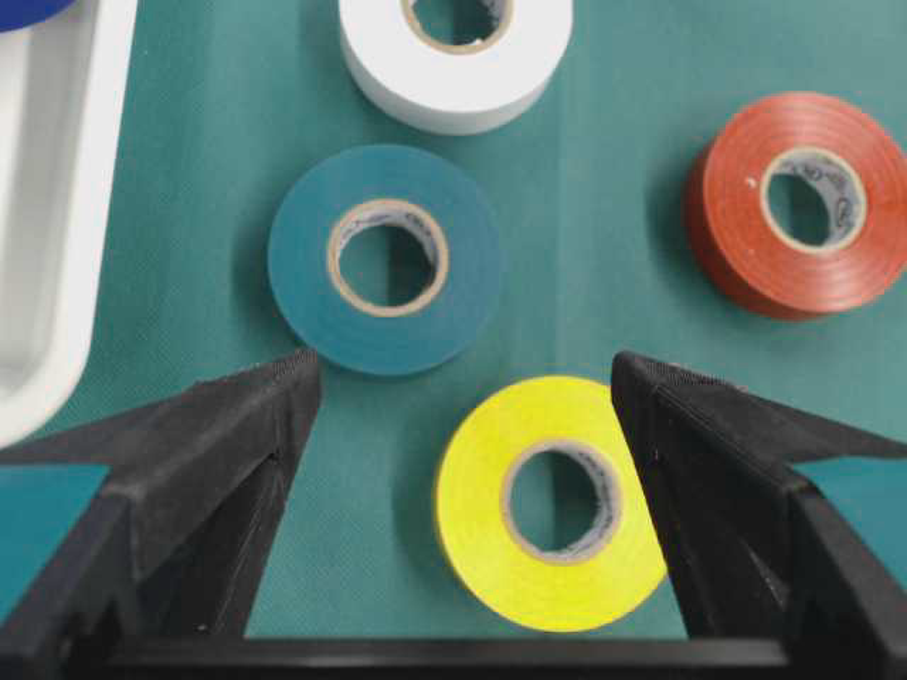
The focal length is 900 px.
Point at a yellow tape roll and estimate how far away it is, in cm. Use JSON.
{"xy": [577, 588], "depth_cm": 26.1}
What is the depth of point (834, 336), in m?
0.30
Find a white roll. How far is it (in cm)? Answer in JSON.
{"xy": [442, 88], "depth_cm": 28.4}
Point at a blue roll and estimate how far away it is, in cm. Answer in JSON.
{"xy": [366, 187], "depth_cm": 27.7}
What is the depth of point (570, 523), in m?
0.28
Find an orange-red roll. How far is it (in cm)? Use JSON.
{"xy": [817, 138], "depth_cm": 29.7}
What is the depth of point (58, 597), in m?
0.09
